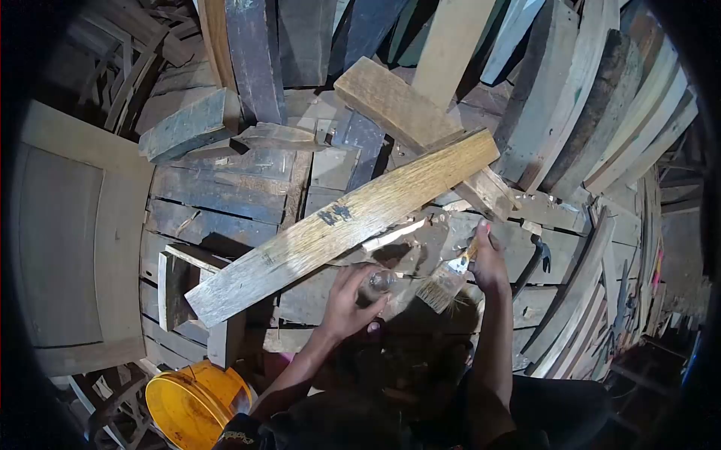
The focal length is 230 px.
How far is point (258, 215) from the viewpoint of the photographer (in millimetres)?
533

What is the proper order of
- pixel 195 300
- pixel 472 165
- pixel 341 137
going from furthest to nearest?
pixel 341 137 > pixel 472 165 > pixel 195 300

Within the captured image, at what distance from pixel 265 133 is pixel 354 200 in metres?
0.27

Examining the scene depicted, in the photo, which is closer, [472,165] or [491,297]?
[491,297]

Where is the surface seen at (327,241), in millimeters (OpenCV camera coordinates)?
(-64, 31, 388)

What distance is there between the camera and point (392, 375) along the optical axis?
538 millimetres

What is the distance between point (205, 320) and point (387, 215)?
412 mm

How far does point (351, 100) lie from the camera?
1.467 feet

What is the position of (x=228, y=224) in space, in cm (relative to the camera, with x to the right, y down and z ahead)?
(-35.7, 0.4, 52.7)

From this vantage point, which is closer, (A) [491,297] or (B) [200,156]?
(A) [491,297]

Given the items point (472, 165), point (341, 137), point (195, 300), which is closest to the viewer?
point (195, 300)

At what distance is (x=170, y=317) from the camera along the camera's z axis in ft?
1.26

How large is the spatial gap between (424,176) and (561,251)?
61.8 centimetres

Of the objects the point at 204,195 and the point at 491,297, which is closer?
the point at 491,297

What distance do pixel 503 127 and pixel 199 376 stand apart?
0.96m

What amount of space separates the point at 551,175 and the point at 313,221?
0.62 meters

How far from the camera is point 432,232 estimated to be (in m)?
0.56

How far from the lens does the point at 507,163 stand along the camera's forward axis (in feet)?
1.53

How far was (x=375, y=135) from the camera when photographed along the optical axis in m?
0.49

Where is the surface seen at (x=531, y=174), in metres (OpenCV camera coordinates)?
(0.421, -0.123, 0.468)

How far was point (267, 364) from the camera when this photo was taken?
1.753 ft

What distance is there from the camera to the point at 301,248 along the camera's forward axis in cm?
38.2

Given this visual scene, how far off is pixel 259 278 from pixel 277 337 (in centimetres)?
25.8
